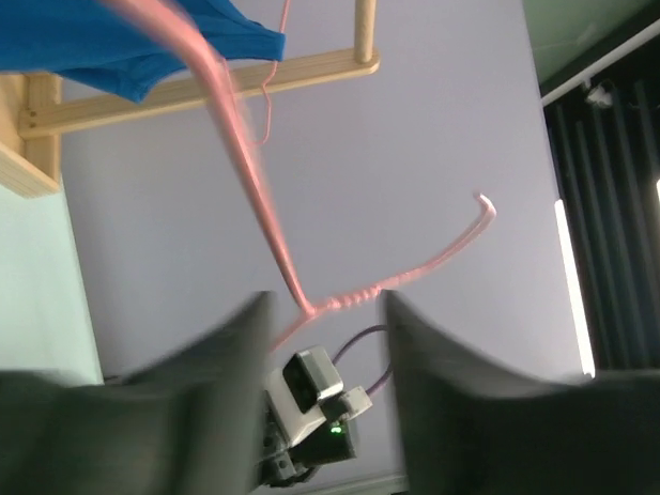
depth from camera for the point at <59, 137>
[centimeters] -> Estimated at 67.3 cm.
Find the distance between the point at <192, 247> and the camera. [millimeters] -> Somewhere near 813 mm.
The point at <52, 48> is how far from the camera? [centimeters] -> Roughly 45.5 cm.
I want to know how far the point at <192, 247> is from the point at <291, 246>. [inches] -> The distance is about 7.6 in.
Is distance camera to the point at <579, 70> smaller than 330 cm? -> yes
